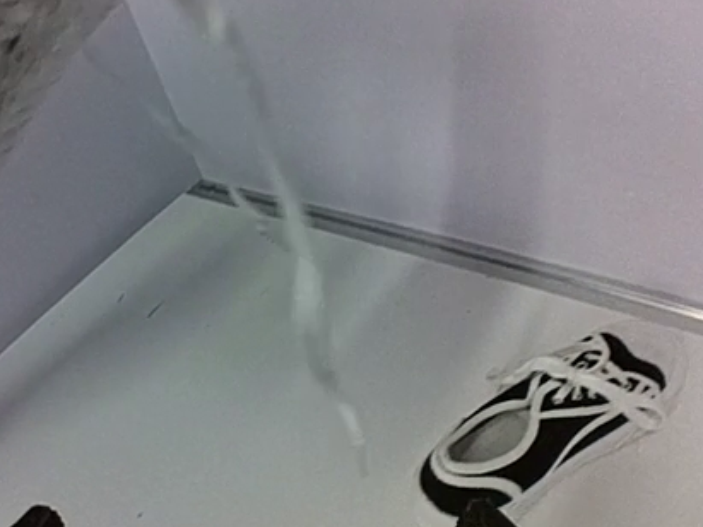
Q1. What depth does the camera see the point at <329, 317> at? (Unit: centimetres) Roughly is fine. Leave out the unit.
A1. 58

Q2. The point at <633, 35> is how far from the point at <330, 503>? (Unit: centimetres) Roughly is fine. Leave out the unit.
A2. 42

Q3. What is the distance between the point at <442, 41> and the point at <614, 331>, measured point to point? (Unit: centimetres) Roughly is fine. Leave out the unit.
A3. 28

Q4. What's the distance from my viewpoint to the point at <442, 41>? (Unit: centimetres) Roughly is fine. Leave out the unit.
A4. 49

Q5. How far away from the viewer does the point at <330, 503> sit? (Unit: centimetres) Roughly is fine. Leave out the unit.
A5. 43

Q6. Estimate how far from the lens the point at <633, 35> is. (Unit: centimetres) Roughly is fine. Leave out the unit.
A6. 39

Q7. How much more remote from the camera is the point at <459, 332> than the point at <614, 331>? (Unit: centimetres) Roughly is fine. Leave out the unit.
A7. 9

